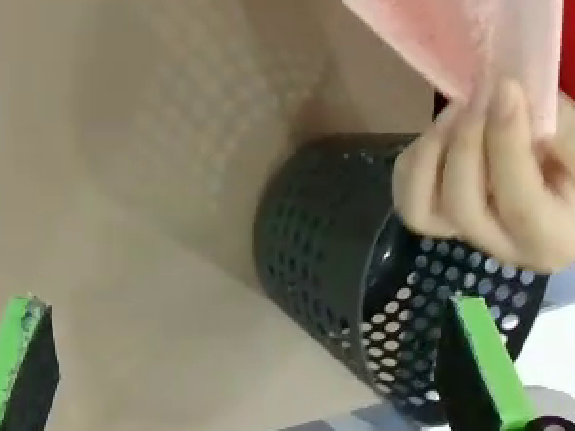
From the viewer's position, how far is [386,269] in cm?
76.1

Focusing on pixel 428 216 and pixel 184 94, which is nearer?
pixel 428 216

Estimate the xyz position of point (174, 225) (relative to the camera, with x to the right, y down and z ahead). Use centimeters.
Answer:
(-10.0, 1.0, 61.2)

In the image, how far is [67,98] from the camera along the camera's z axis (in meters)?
0.530

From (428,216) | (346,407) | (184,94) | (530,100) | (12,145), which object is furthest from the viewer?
(346,407)

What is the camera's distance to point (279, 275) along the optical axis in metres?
0.618

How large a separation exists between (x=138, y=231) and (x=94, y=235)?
0.132 feet

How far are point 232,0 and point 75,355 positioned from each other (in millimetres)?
346

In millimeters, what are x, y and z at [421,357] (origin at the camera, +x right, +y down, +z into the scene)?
(133, 142, 669)

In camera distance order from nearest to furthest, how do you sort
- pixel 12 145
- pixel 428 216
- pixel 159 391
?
pixel 428 216 < pixel 12 145 < pixel 159 391

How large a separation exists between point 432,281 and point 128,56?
39.4 cm

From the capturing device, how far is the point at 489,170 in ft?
0.940

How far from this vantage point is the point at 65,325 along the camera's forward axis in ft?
1.890

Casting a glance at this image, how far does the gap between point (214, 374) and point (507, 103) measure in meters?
0.474

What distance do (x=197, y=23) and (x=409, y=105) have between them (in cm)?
26.5

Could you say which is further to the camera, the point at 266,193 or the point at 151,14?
the point at 266,193

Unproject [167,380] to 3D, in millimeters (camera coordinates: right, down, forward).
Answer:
(-113, 160, 646)

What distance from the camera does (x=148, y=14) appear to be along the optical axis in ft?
1.807

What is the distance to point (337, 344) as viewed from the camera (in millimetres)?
546

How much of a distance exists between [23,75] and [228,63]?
18.4 centimetres

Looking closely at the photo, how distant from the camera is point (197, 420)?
0.678 meters

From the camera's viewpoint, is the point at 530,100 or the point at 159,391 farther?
the point at 159,391

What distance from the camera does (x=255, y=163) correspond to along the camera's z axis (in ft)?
2.104
